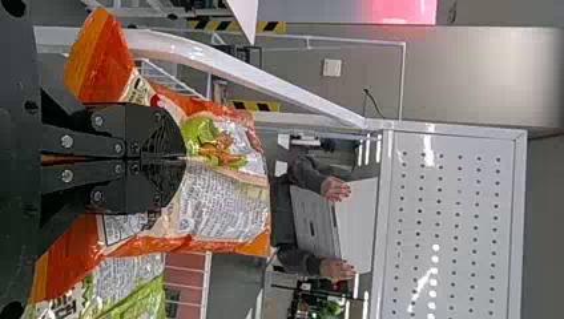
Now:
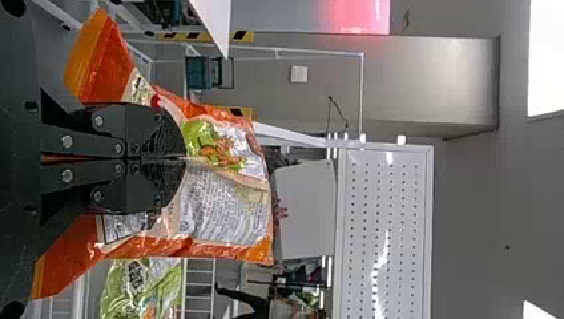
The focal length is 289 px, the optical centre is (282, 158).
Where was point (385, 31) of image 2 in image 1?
[431, 21]
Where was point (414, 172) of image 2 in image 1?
[495, 162]
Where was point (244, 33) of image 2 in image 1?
[275, 25]
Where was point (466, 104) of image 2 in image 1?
[532, 101]
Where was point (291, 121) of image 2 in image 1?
hidden
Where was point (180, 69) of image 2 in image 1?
hidden
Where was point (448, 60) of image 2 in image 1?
[508, 52]
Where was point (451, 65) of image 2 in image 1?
[511, 58]
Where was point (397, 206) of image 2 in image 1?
[467, 213]
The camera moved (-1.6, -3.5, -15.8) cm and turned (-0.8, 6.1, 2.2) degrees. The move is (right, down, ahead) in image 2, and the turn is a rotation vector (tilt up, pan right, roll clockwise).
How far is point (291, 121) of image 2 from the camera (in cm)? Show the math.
Same point in image 1: hidden, so can't triangulate
Depth ≈ 223.7 cm
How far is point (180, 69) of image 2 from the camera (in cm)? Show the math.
Same point in image 1: hidden, so can't triangulate
Depth ≈ 218.8 cm
